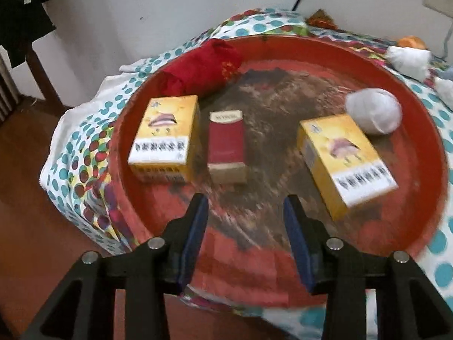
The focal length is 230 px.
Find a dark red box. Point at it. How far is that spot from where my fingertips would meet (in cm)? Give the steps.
Where the fingertips would meet: at (244, 197), depth ~ 13.1 cm
Dark red box: at (226, 142), depth ~ 18.4 cm
Forward = object depth - fingertip depth = 18.4 - 13.1 = 5.3 cm
Right of the fingertips ~ -1.4 cm
Down from the fingertips ~ -3.1 cm
Total distance = sqrt(forward**2 + right**2 + down**2) = sqrt(5.3**2 + (-1.4)**2 + (-3.1)**2) = 6.3 cm
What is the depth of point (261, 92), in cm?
27.7
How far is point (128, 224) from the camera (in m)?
0.127
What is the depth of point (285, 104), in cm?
26.0
